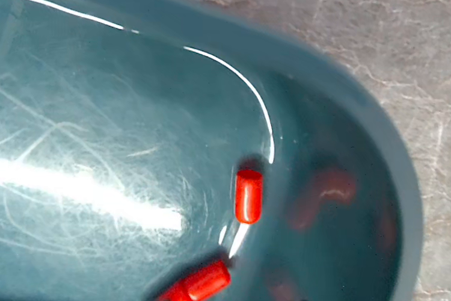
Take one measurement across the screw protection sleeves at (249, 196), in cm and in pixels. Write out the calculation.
Actual size: about 1.9 cm
Edge pixels: (249, 170), (249, 224)
Size in pixels = 224 - 170 = 54 px
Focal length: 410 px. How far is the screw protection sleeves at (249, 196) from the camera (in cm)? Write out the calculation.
Distance = focal length * actual size / size in pixels = 410 * 1.9 / 54 = 14.4 cm
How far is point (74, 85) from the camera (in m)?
0.129
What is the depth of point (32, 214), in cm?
14.1
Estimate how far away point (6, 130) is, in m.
0.131
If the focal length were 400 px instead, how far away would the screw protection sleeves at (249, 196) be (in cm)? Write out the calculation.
Distance = focal length * actual size / size in pixels = 400 * 1.9 / 54 = 14.1 cm
